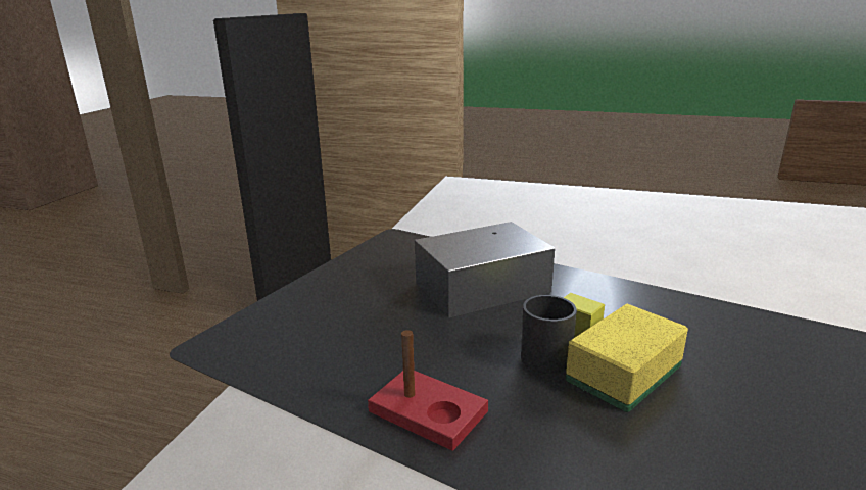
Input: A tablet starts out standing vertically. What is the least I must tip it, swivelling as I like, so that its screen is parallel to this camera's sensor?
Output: About 23°.
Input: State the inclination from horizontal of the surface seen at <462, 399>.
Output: About 0°.
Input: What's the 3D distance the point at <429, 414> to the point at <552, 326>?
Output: About 0.118 metres.
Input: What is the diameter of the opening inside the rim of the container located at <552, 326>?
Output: About 0.039 metres.
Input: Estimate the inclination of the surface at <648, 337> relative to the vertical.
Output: About 90°.
